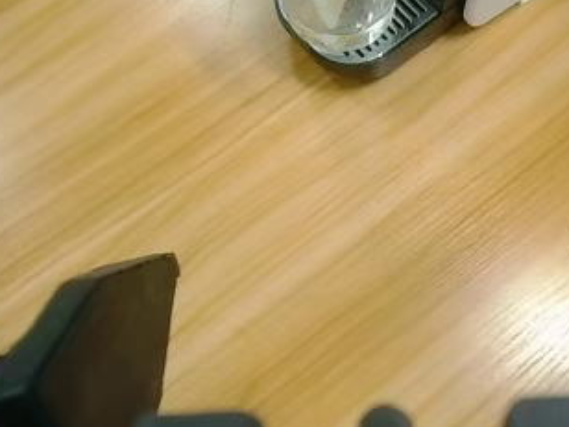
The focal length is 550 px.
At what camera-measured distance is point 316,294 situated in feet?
0.999

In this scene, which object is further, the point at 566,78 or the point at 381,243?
the point at 566,78

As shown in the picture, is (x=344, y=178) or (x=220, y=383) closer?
(x=220, y=383)

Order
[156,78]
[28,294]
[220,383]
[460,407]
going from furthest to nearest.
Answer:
[156,78]
[28,294]
[220,383]
[460,407]

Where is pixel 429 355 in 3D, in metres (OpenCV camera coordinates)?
(0.078, 0.076, 0.284)

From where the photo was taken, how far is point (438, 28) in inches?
13.78

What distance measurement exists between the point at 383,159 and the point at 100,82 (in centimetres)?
17.9

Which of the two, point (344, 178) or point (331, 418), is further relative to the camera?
point (344, 178)

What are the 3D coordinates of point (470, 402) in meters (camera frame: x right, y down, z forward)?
(0.098, 0.099, 0.271)

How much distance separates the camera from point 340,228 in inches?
12.53

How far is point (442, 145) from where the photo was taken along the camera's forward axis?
0.332 metres

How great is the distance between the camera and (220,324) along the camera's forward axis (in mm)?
305

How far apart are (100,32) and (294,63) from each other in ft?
0.405

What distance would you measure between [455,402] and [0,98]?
1.060 ft

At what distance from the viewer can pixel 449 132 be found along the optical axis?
335 millimetres

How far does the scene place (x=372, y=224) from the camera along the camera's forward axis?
0.317 m

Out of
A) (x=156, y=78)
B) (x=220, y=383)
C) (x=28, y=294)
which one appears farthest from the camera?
(x=156, y=78)

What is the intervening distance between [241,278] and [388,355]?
94mm

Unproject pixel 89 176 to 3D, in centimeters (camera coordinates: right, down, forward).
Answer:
(-11.2, -2.0, 34.8)

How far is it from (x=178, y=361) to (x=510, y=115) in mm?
244

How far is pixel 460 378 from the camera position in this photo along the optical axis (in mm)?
277

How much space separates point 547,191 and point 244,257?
0.599 ft

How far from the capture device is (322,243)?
316 mm
